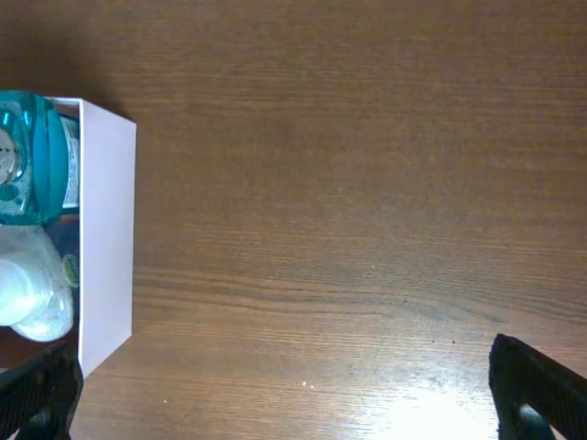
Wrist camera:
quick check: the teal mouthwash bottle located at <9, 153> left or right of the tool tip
Left
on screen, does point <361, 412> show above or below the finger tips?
Below
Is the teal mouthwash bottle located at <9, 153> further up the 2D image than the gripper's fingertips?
Yes
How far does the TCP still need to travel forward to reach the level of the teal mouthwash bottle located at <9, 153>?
Roughly 13 cm
